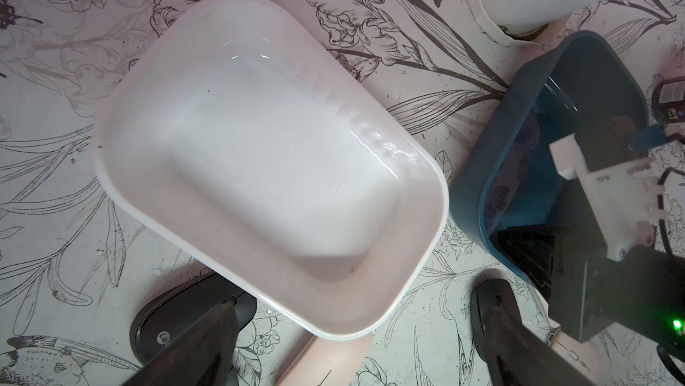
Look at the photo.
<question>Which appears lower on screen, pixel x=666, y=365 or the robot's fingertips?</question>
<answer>pixel x=666, y=365</answer>
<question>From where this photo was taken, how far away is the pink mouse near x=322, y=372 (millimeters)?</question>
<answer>about 247mm</answer>
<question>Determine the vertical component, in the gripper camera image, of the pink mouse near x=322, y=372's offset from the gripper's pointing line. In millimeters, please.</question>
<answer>180mm down</answer>
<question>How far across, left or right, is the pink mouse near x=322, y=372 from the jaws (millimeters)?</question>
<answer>36mm left</answer>
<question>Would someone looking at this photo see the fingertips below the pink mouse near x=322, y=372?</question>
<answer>no</answer>
